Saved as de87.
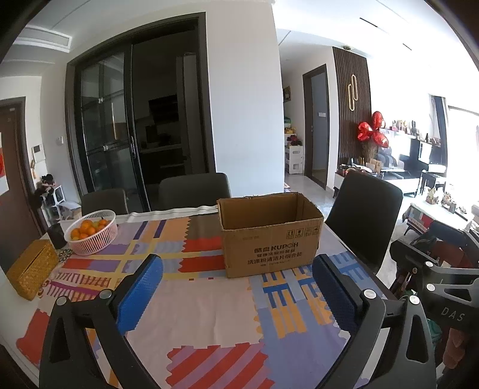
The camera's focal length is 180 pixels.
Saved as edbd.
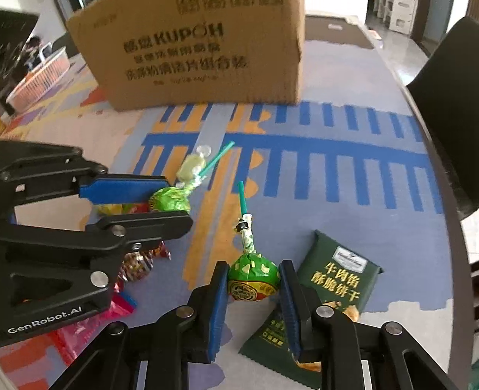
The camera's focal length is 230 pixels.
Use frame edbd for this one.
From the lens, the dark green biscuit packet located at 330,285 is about 0.12 metres away.
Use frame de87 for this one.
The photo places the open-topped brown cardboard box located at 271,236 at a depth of 0.38 metres.
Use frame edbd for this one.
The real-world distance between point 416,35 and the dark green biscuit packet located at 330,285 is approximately 3.64 metres.
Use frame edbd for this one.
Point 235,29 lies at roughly 0.15 metres from the camera.
